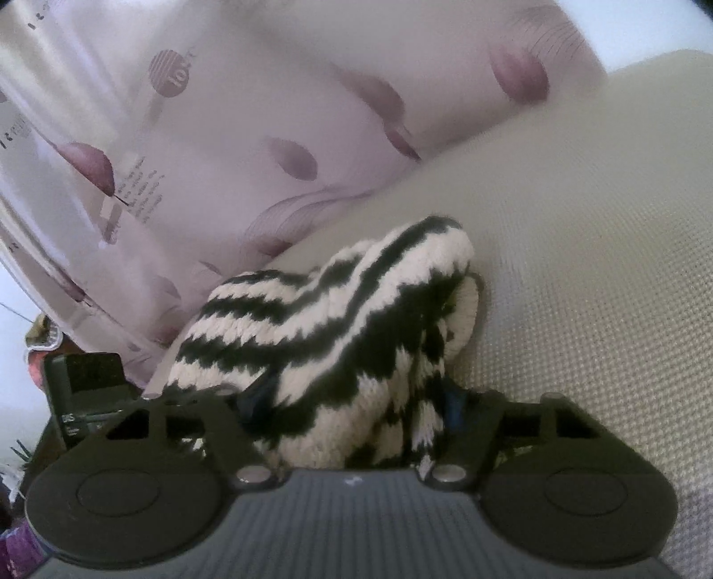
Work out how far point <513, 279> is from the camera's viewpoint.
6.5 in.
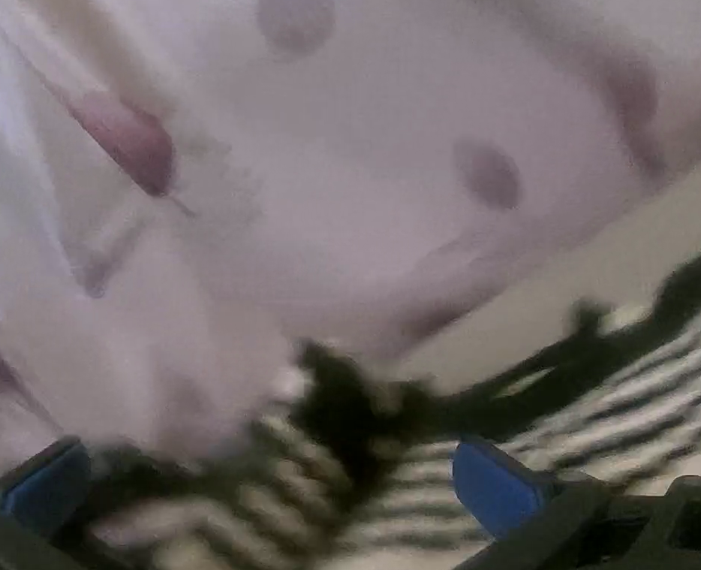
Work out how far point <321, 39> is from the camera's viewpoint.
19.0 in.
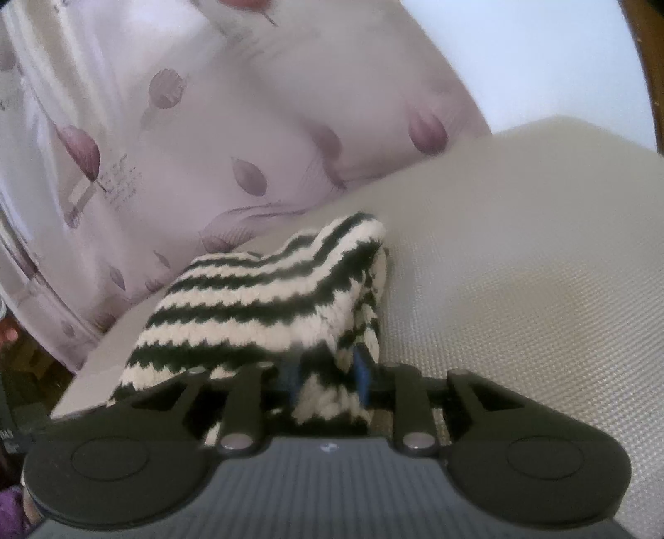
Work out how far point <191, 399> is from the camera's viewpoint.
2.7 in.
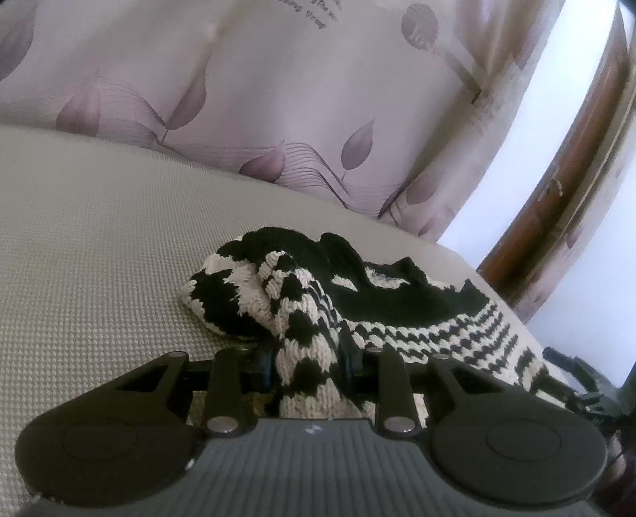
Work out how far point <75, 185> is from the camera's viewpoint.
7.1 in.
